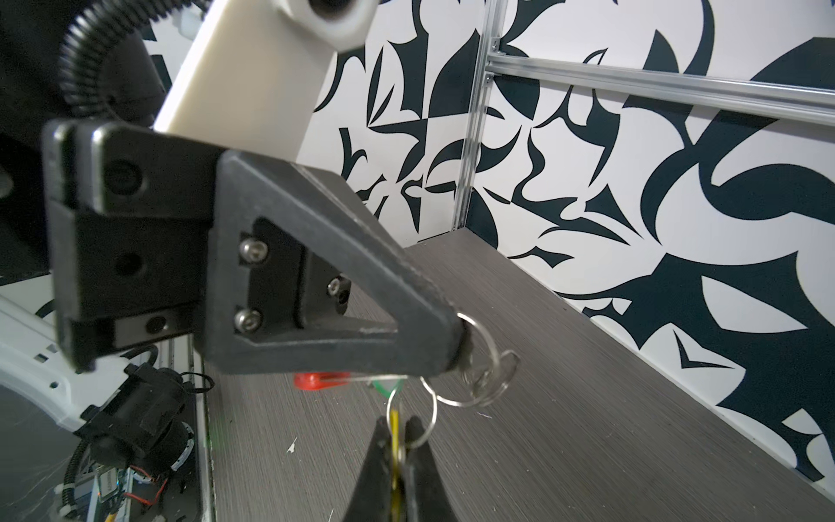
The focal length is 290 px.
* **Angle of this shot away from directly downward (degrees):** 54
